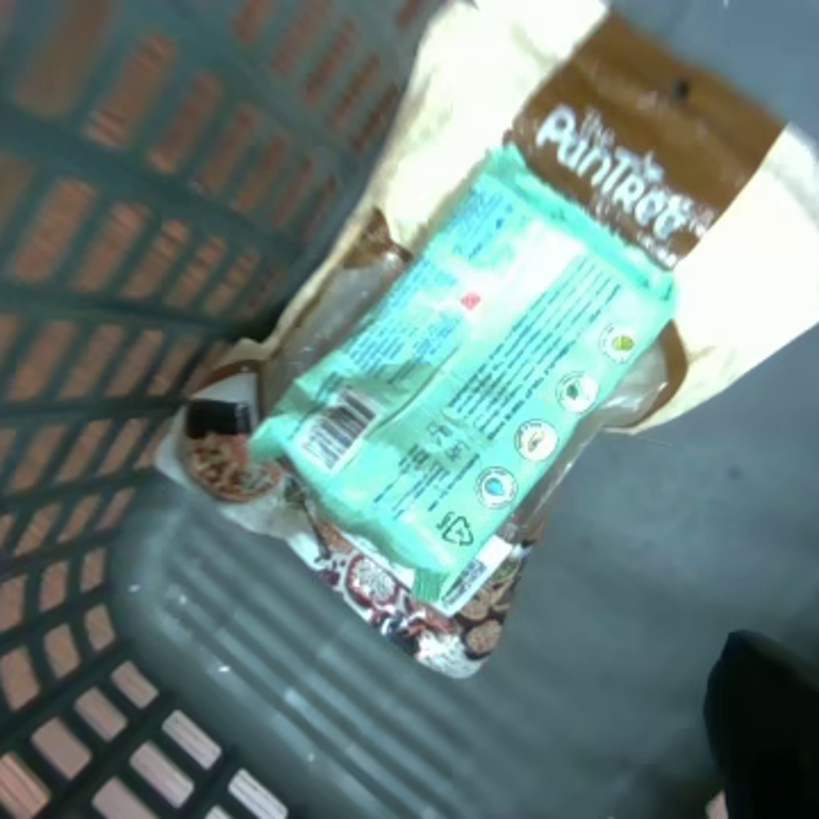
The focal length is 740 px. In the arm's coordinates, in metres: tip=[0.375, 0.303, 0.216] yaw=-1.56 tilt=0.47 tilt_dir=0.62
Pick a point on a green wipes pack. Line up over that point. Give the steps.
Green wipes pack: pixel (422, 428)
Where the gripper would land: (430, 491)
Error right in the picture ≈ -0.004 m
Error up in the picture ≈ 0.019 m
Picture right, in the arm's axes = (cos(yaw), sin(yaw)) = (cos(-1.56), sin(-1.56)) = (0.011, -1.000)
Picture up, in the arm's axes = (-sin(yaw), cos(yaw)) = (1.000, 0.011)
Move = error right × picture right + error up × picture up = -0.004 × (0.011, -1.000) + 0.019 × (1.000, 0.011) = (0.019, 0.004) m
New position = tip + move = (0.375, 0.303) + (0.019, 0.004) = (0.394, 0.307) m
Distance to move = √(0.019² + 0.004²) = 0.019 m
Already lined up (within 0.02 m)? 0.019 < 0.02, so yes
